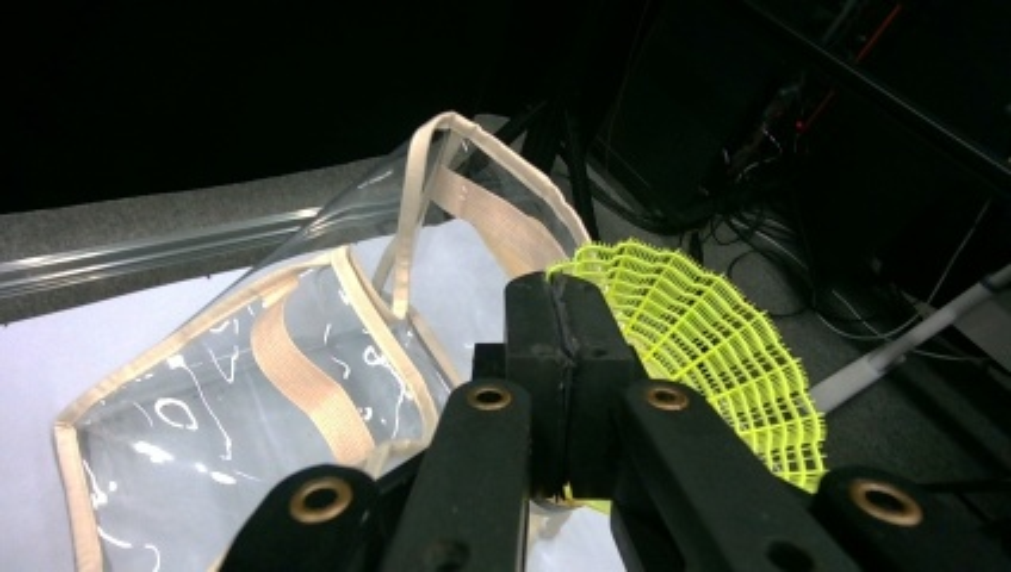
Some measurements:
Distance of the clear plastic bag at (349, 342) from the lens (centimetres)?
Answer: 29.8
